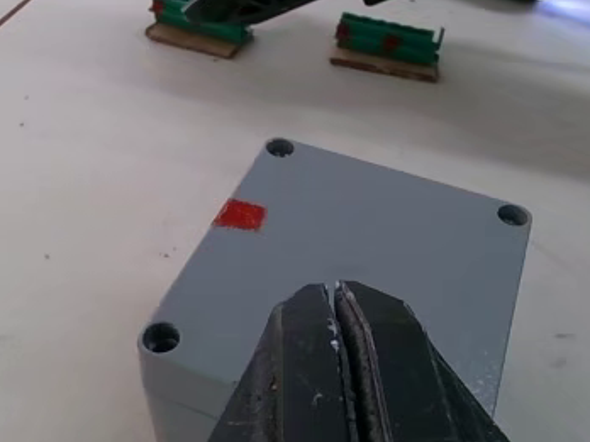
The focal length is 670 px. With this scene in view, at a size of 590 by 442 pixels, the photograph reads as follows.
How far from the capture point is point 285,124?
0.910ft

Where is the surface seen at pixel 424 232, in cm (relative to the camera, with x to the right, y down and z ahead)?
(3.0, 0.3, 16.0)

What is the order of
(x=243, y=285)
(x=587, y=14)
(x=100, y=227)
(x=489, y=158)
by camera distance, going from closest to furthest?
(x=243, y=285) < (x=100, y=227) < (x=489, y=158) < (x=587, y=14)

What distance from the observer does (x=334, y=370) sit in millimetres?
71

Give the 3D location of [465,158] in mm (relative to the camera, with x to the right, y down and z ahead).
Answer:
(68, -25, 273)

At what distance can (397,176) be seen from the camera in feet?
0.581

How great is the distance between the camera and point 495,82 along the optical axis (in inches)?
12.43

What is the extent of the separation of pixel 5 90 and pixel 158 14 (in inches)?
3.06

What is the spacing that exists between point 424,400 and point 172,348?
8.1 centimetres

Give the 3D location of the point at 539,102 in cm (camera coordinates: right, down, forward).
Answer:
(11.0, -5.3, 30.7)

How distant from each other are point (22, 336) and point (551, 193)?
0.198 meters

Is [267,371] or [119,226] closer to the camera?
[267,371]

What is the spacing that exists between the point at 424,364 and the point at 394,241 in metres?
0.088

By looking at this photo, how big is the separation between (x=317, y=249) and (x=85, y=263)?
3.85 inches

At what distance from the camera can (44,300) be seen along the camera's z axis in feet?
0.675

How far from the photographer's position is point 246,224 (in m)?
0.161

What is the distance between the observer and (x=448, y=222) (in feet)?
0.534

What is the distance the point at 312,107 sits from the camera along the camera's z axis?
0.288 meters

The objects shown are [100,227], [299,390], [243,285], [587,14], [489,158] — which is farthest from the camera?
[587,14]

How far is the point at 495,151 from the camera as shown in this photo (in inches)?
10.95

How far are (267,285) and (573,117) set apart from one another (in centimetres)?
20.9

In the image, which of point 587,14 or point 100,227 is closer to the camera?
point 100,227

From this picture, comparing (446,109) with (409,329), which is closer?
(409,329)
